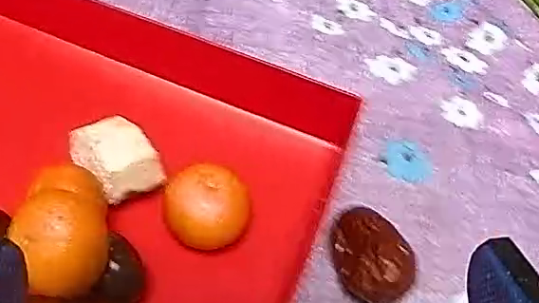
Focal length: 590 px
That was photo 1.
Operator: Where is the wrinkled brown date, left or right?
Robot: right
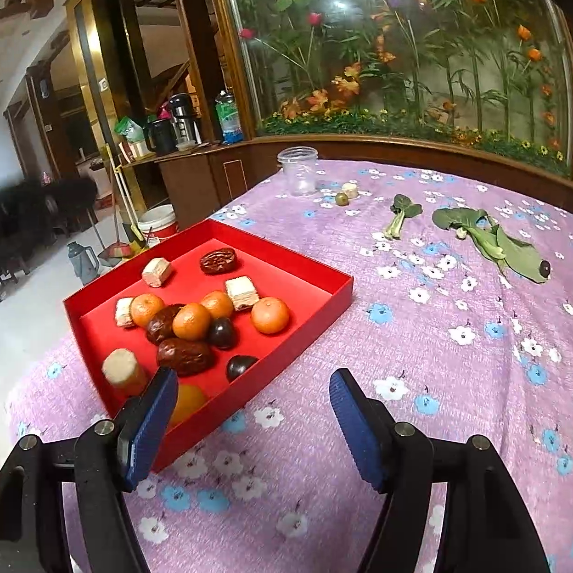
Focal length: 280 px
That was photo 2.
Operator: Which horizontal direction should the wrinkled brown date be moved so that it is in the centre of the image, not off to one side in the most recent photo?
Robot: right
